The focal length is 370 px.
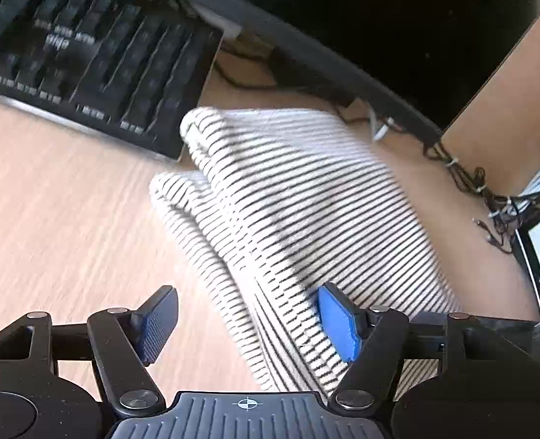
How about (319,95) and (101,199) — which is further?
(319,95)

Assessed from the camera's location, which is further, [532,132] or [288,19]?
[532,132]

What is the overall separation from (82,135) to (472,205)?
1.733ft

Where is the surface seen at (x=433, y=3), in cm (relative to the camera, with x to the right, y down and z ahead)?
(12.3, -15.5, 21.5)

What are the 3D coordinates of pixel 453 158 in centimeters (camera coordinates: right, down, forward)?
(27.2, -8.6, 49.1)

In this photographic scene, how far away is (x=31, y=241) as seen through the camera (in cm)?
16.5

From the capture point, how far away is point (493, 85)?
427 millimetres

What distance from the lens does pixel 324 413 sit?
0.195 feet

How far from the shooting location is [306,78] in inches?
15.80

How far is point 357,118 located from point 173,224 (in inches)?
12.28

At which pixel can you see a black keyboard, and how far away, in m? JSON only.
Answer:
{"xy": [25, 28], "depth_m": 0.198}

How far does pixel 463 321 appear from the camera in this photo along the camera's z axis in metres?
0.090

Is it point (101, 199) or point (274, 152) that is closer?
point (274, 152)

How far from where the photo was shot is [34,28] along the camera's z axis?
0.202 meters

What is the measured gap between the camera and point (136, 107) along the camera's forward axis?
0.751ft

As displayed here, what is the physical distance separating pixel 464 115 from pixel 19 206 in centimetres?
54.1

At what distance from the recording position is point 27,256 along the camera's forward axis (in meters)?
0.160

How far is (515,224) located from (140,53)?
618mm
